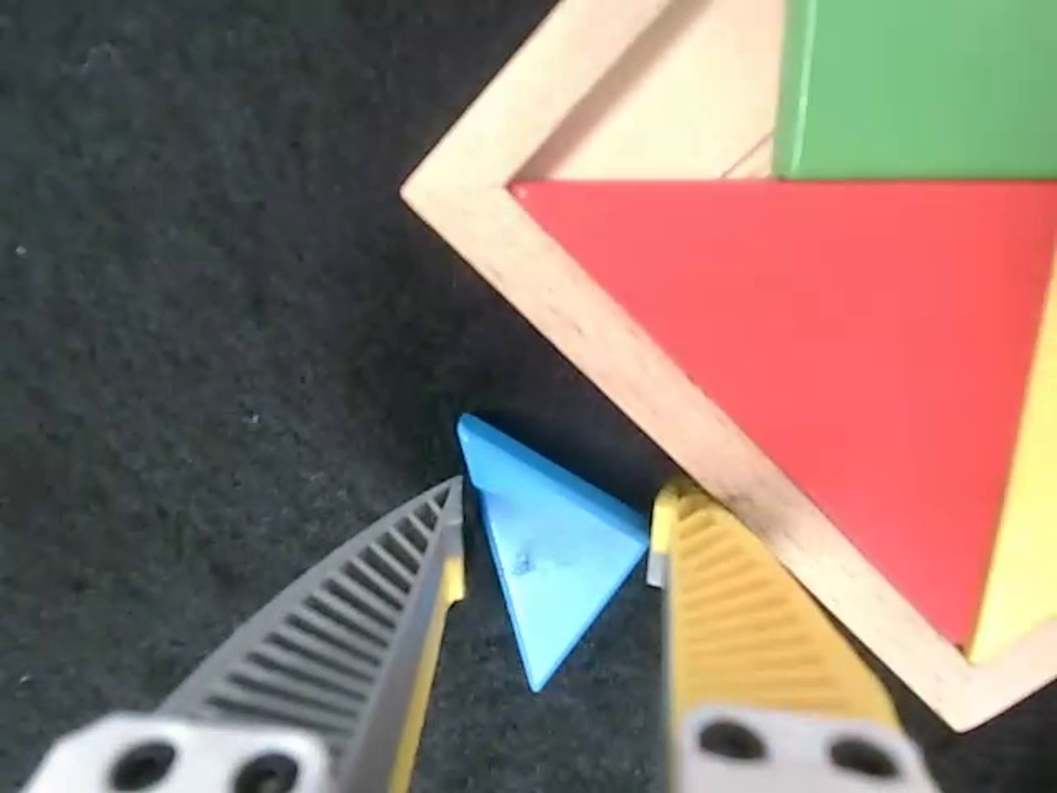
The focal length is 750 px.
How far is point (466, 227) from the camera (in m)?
0.10
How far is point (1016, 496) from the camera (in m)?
0.10
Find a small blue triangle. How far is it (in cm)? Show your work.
Pixel: (547, 537)
Opposite edges: (492, 555), (636, 513)
Size in the image = √((636 − 492)² + (555 − 513)²) = 150 px
Real size ≈ 2.3 cm
Distance from the camera = focal length × real size / size in the image = 750 × 2.3 / 150 = 11.5 cm
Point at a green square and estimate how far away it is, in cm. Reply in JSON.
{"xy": [925, 81], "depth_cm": 9.1}
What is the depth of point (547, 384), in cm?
11.1
